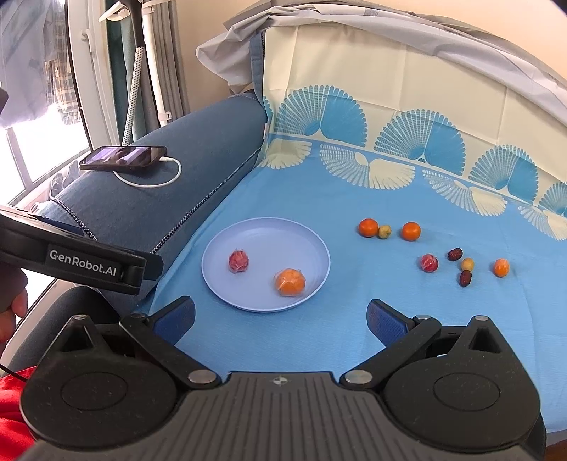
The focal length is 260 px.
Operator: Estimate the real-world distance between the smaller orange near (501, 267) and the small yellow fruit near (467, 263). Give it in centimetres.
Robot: around 8.6 cm
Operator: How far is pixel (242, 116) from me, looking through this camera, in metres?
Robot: around 0.647 m
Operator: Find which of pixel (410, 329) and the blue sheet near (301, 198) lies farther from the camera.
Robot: the blue sheet near (301, 198)
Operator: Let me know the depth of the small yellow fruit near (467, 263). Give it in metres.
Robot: around 0.398 m
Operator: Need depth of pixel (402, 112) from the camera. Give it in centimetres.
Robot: around 61.9 cm
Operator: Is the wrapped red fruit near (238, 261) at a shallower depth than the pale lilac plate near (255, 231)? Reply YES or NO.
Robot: YES
